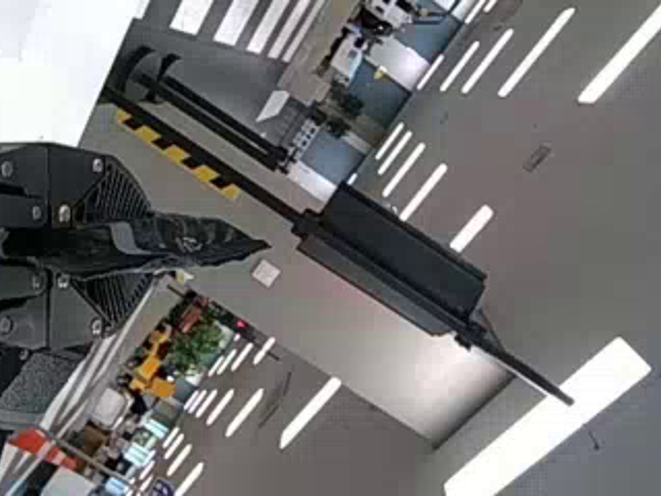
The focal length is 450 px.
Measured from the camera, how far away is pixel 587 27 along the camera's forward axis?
15.587 ft

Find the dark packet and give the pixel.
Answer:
(199, 240)

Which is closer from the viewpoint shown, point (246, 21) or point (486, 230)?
point (246, 21)

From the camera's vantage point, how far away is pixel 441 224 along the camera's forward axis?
5.073 meters

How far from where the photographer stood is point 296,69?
249.01 inches

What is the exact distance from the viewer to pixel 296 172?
38.882 ft

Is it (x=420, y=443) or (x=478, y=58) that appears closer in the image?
(x=420, y=443)

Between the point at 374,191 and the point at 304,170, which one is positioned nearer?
the point at 374,191

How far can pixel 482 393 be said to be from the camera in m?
2.654

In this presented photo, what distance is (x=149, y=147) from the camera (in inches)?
90.63

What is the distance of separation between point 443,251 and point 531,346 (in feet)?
4.132

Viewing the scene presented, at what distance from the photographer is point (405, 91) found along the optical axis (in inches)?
446.34

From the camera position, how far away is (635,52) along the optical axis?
3619mm

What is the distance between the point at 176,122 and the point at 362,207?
1400mm

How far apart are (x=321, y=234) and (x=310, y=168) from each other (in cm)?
1040.1

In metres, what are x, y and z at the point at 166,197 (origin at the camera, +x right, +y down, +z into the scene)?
(-0.897, -0.276, 2.367)

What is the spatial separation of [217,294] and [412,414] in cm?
134.6

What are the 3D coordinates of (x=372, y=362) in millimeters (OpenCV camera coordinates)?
(237, 661, 2608)
